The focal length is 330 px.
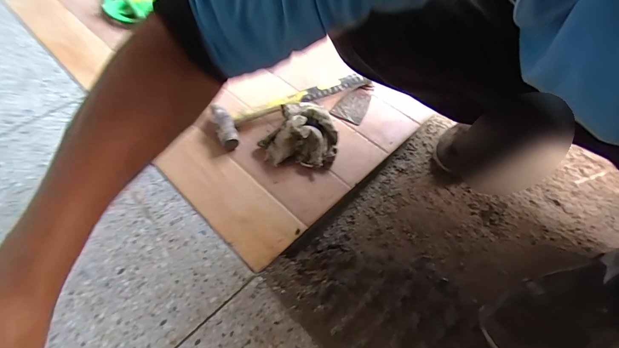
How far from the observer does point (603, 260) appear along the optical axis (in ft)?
1.327

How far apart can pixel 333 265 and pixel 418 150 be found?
287 mm

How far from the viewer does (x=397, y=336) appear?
414 mm

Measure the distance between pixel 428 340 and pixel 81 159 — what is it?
0.428 meters

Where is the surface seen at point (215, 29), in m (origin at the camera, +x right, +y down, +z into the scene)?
(-0.073, -0.111, 0.254)

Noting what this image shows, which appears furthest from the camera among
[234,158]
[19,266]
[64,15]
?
[64,15]

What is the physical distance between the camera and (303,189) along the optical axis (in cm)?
52.8

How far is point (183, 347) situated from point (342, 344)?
0.190 m

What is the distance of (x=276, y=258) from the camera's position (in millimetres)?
461

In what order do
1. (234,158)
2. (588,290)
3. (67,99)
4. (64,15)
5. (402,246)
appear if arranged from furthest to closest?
(64,15) > (67,99) > (234,158) > (402,246) > (588,290)

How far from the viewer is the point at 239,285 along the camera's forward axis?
0.433 meters

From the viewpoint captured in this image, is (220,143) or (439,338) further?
(220,143)

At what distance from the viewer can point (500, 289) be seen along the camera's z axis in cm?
46.6

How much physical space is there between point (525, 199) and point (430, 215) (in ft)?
0.574

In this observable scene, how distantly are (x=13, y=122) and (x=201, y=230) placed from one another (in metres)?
0.419

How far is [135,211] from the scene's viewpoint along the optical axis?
49.2 centimetres

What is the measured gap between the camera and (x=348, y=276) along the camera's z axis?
45.7 cm

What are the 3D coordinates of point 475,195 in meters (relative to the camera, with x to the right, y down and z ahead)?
(0.286, 0.037, 0.567)

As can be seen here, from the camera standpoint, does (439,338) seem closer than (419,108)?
Yes

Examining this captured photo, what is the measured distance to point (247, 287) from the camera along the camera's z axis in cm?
43.2

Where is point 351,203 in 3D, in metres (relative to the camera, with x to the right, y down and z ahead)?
(0.070, 0.048, 0.541)

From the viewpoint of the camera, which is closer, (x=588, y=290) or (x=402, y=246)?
(x=588, y=290)

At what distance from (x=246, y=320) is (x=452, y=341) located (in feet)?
0.852
